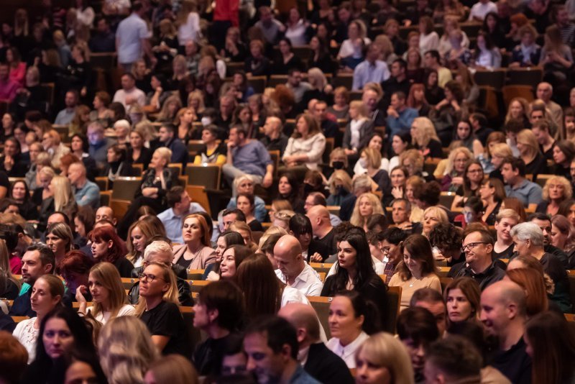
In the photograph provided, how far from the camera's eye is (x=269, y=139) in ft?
60.5

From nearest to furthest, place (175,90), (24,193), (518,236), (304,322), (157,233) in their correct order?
(304,322) < (518,236) < (157,233) < (24,193) < (175,90)

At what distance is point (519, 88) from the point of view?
62.8 ft

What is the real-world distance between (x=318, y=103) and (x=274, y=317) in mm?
12325

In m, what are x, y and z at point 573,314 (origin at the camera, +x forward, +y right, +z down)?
(9.23, 1.35, 0.58)

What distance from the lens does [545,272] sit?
978 centimetres

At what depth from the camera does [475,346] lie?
261 inches

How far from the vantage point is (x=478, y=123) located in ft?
57.5

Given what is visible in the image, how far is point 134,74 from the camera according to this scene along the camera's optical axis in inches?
868

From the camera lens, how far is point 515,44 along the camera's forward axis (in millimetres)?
21238

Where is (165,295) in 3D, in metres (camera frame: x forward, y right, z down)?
(9.10, -0.57, 0.48)

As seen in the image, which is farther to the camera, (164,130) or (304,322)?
(164,130)

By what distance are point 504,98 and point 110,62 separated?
568 cm

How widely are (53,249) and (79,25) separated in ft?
39.1

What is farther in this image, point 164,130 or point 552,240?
point 164,130

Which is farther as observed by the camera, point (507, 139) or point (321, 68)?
point (321, 68)

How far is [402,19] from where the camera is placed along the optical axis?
23.5m

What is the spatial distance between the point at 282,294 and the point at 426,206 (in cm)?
490

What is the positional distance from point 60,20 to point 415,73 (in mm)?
6004

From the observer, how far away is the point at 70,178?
1673 centimetres

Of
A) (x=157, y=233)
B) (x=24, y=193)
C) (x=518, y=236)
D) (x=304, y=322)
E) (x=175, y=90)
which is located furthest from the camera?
(x=175, y=90)

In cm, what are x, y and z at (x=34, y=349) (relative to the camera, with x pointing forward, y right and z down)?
(872, -113, 71)

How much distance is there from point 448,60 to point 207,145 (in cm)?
367
